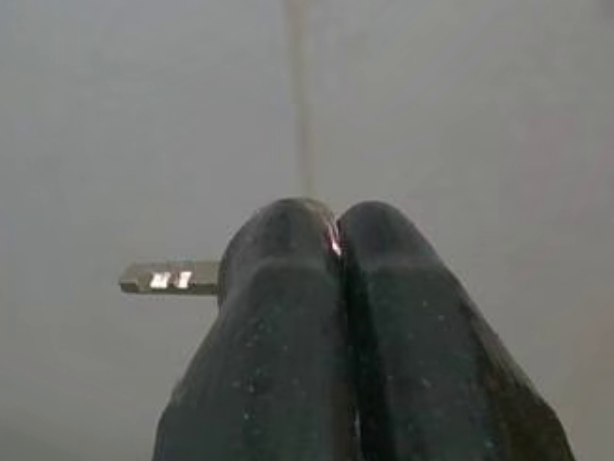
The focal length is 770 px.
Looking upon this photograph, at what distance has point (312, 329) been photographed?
2.66 inches

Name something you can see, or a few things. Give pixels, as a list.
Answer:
- thin metal key [169, 282]

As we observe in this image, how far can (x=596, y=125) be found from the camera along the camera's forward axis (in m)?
0.44

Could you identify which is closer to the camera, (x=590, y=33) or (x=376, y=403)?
(x=376, y=403)

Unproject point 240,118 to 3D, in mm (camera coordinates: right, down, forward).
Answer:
(-44, -75, 498)

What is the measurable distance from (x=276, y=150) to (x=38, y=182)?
0.657ft

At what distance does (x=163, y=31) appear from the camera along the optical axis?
0.48 metres

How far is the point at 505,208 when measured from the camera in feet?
1.58

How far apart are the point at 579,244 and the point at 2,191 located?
42.5 centimetres

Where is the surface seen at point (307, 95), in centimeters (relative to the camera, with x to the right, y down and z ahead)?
(0.0, -8.6, 47.7)

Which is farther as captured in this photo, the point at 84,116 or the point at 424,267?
the point at 84,116

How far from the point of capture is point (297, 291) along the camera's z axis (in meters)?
0.07

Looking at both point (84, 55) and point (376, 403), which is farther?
point (84, 55)

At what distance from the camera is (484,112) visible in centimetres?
45.3

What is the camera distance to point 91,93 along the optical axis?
52.0 cm

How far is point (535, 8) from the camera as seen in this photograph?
16.38 inches

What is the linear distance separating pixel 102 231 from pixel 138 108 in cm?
11.4

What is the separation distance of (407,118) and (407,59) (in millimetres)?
37
